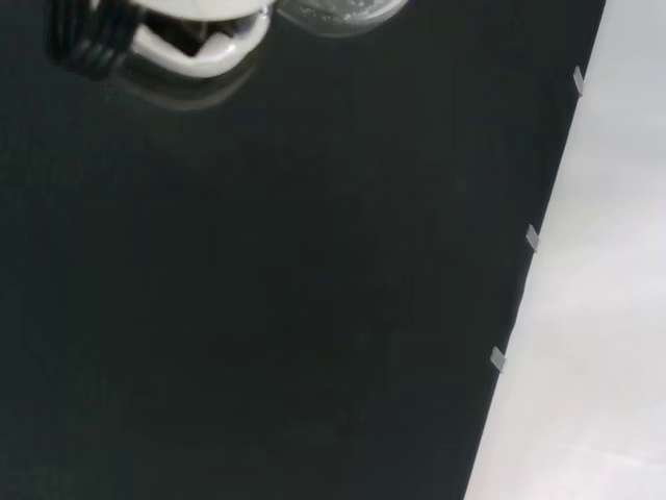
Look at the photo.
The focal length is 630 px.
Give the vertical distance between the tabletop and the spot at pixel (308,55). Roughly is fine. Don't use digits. zero centimetres
